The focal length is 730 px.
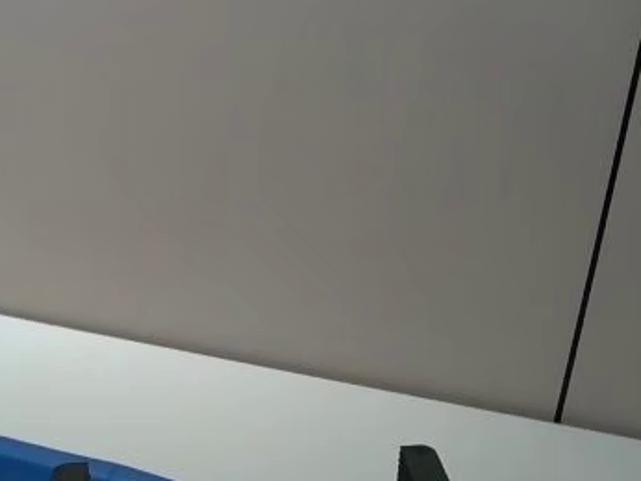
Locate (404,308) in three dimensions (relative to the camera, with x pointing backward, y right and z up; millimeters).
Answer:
(-576, 64, -53)

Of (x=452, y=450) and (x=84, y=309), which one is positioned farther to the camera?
(x=84, y=309)

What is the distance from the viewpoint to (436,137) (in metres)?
0.532

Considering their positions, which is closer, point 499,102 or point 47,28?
point 499,102

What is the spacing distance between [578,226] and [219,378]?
0.291 m

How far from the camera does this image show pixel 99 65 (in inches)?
22.64

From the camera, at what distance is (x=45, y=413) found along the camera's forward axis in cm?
51.7

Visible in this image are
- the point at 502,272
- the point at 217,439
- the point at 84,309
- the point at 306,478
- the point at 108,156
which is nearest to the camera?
the point at 306,478

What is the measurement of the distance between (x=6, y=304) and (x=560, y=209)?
0.493m

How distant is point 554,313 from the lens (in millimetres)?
549

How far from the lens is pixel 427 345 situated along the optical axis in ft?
1.904

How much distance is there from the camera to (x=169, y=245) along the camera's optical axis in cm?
60.8

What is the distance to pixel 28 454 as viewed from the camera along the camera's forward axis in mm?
358

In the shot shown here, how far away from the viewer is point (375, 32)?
520 mm

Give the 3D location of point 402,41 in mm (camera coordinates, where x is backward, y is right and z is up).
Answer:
(-518, 54, 135)

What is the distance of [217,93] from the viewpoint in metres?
0.559

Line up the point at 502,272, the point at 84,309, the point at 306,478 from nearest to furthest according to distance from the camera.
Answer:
the point at 306,478, the point at 502,272, the point at 84,309

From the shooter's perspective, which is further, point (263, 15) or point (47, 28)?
point (47, 28)

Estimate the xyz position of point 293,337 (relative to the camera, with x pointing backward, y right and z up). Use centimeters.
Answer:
(-60.8, -2.3, -8.1)

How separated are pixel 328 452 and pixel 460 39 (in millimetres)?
293

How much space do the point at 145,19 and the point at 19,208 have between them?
21.0cm

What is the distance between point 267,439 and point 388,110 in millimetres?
250

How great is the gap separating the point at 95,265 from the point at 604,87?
419 millimetres
